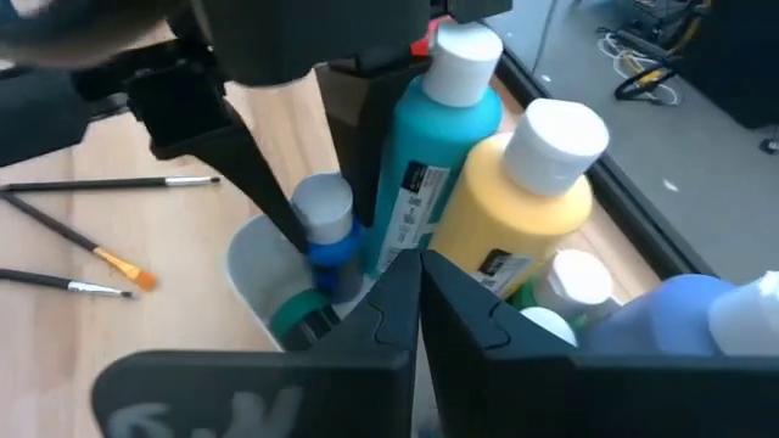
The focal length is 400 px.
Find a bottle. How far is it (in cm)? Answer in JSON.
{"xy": [520, 202], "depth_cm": 13.8}
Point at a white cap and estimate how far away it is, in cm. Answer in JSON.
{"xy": [558, 144], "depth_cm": 12.1}
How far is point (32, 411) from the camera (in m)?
0.203
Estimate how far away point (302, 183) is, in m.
0.177
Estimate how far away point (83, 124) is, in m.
0.106
